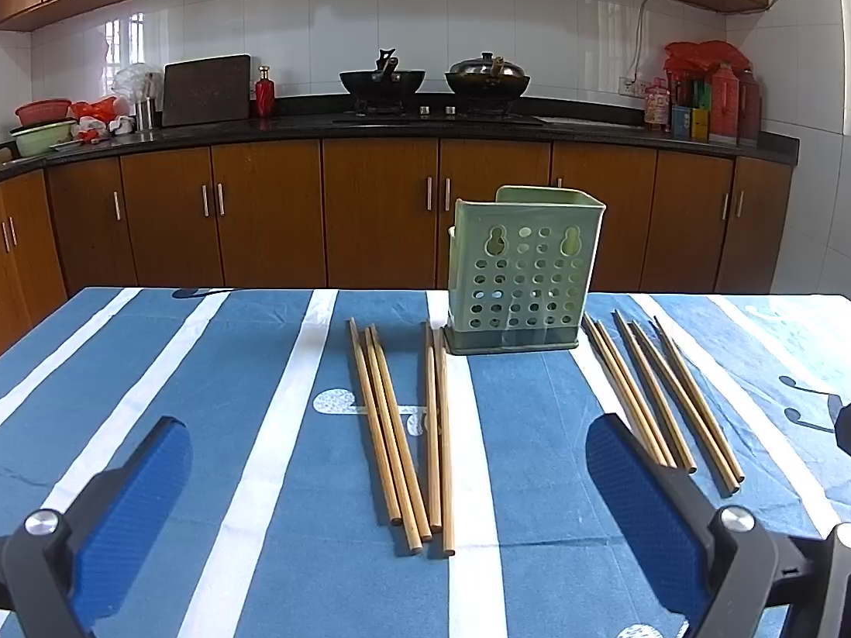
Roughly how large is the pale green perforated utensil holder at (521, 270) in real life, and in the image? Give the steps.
Physical span ~ 15.7 cm
Edges: (520, 352), (529, 185)
Span in pixels = sqrt((529 - 520)**2 + (352 - 185)**2) = 167 px
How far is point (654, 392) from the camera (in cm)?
35.4
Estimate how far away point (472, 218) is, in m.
0.37
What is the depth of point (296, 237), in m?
1.58
